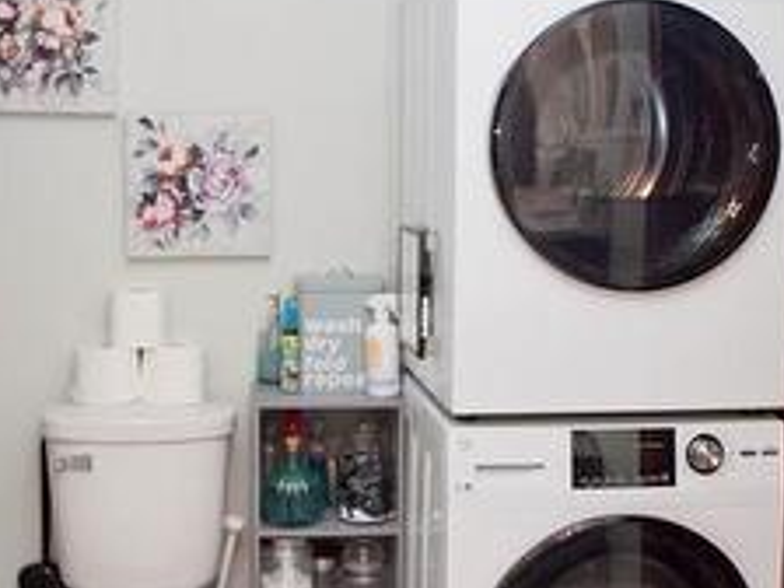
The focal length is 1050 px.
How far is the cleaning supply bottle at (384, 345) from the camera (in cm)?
224.8
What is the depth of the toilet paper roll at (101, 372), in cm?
229.3
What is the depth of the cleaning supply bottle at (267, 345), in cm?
240.6
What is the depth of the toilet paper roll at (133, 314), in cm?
234.0
